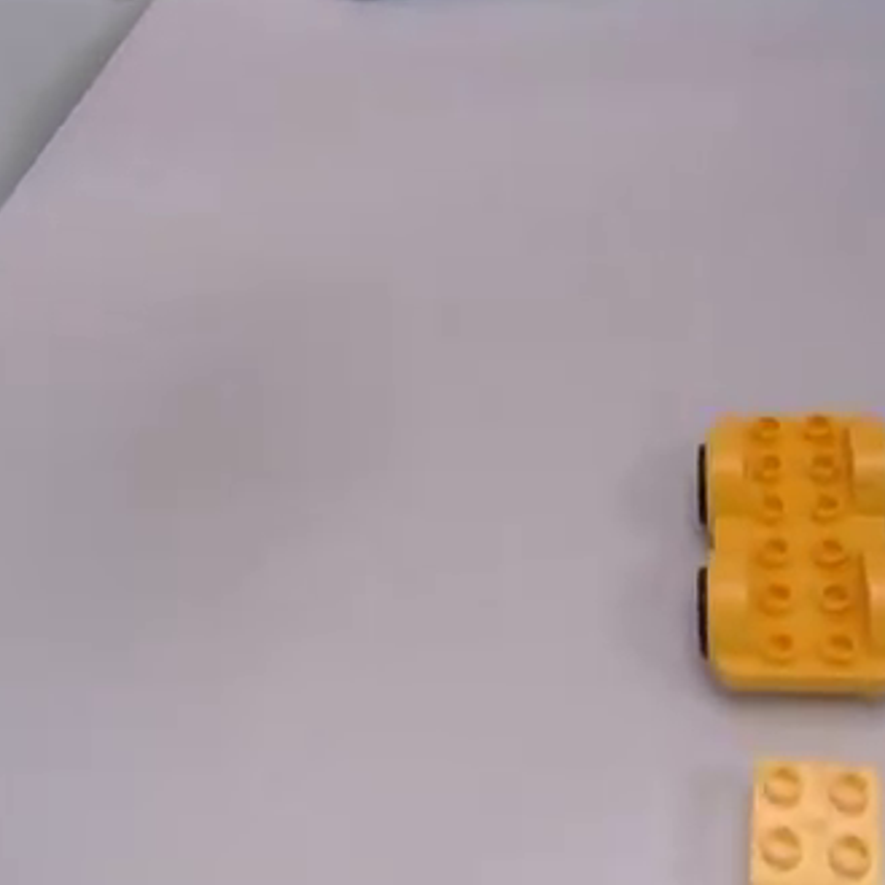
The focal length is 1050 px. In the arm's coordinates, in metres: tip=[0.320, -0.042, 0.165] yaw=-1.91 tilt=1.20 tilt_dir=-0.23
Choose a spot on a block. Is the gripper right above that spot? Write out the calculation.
Block: at (816, 870)
Where the gripper would land: below the picture
Offset right in the picture: about 0.038 m
Offset up in the picture: about 0.055 m
Picture right, in the arm's axes = (cos(yaw), sin(yaw)) = (cos(-1.91), sin(-1.91)) = (-0.333, -0.943)
Picture up, in the arm's axes = (-sin(yaw), cos(yaw)) = (0.943, -0.333)
Move = offset right * picture right + offset up * picture up = 0.038 * (-0.333, -0.943) + 0.055 * (0.943, -0.333) = (0.039, -0.054) m
Goal = tip + move = (0.320, -0.042) + (0.039, -0.054) = (0.359, -0.096) m
Distance to move = sqrt(0.039^2 + (-0.054)^2) = 0.067 m
Lined up (within 0.02 m)? 0.067 >= 0.02, so no
